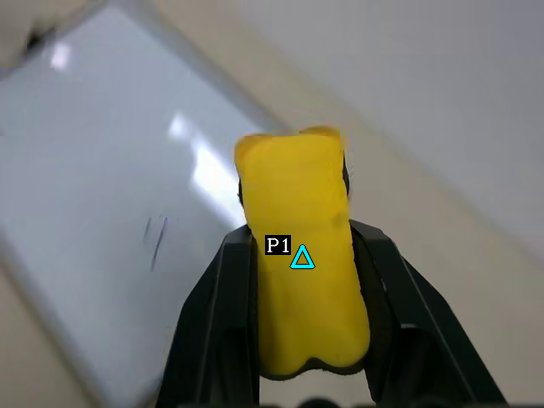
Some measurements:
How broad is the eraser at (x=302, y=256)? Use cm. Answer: 2.3 centimeters
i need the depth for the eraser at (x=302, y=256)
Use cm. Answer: 7.6 centimeters
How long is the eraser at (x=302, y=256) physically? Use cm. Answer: 5.4 centimeters
